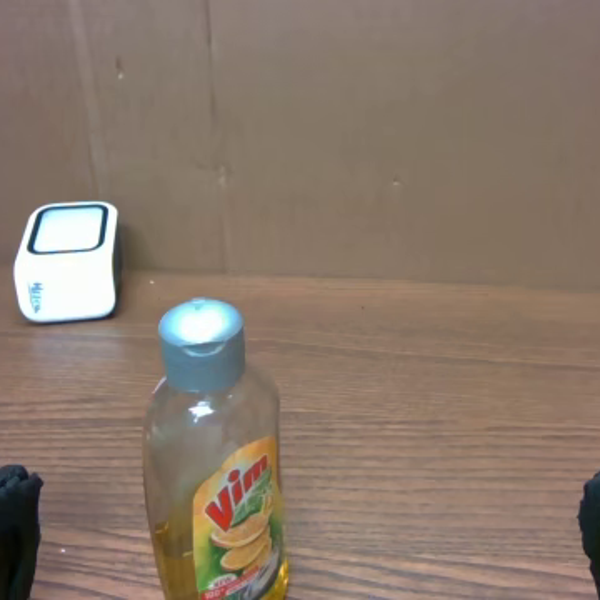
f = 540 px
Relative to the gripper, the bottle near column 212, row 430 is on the left.
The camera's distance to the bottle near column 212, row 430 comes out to 204 millimetres.
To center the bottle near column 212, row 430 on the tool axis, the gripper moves 42 millimetres to the left and 60 millimetres down.
